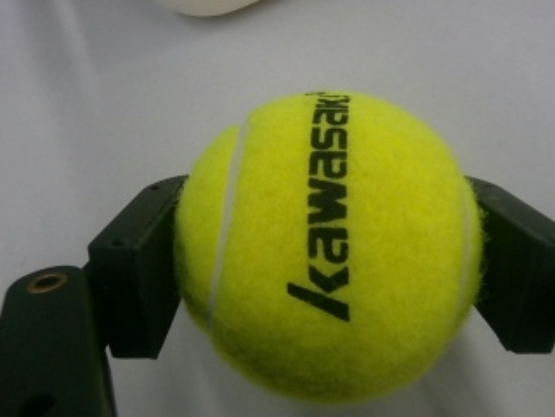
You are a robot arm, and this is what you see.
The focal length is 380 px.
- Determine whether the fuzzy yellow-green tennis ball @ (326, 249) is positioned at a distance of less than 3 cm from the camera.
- No
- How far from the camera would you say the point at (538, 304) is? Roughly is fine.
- ~7 cm
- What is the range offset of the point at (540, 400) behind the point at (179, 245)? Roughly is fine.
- ~2 cm
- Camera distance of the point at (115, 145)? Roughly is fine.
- ~15 cm
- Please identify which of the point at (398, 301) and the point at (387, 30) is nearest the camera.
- The point at (398, 301)
